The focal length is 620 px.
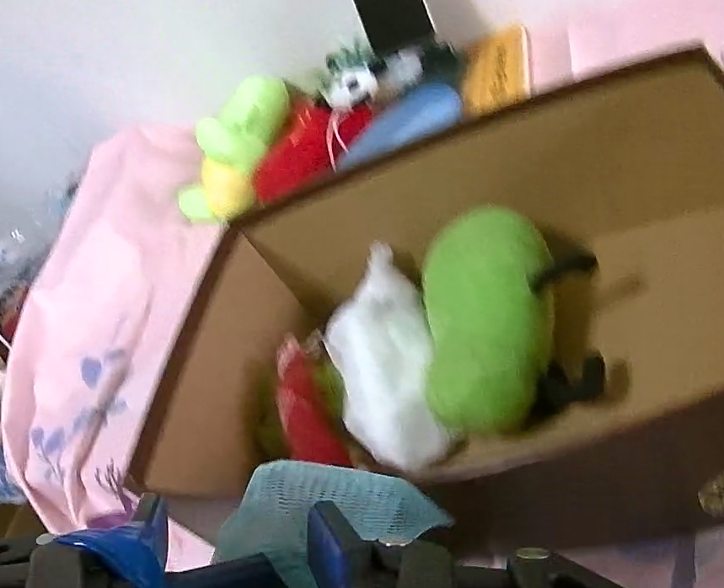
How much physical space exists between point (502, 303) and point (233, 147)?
430 mm

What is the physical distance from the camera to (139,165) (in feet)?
2.689

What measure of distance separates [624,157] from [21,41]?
33.02 inches

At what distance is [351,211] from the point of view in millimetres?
406

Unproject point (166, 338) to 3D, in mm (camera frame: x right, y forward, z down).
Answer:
(-198, 617, 44)

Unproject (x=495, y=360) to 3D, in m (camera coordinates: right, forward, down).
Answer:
(0.064, 0.293, 0.030)

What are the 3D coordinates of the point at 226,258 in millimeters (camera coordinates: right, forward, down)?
(-89, 408, -24)

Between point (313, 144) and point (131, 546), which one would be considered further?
point (313, 144)

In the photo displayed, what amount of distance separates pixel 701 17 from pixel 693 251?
31.2 centimetres

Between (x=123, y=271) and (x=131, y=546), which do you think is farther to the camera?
(x=123, y=271)

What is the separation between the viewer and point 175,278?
0.676 m

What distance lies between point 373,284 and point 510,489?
20.8cm

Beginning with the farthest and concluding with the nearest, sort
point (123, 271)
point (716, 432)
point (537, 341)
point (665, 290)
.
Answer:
point (123, 271) → point (665, 290) → point (537, 341) → point (716, 432)

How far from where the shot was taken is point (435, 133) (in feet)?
1.185

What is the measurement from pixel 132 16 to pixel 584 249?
64.8 cm

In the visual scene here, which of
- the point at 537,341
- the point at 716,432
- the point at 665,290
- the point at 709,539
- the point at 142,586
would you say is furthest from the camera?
the point at 665,290

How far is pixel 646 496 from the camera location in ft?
0.675

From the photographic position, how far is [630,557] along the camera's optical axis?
247mm

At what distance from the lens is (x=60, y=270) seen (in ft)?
2.453

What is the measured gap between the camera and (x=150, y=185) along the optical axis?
0.801 meters

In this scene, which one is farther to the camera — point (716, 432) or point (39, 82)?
point (39, 82)

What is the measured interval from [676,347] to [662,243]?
0.080 m

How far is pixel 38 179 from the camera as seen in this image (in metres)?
1.008
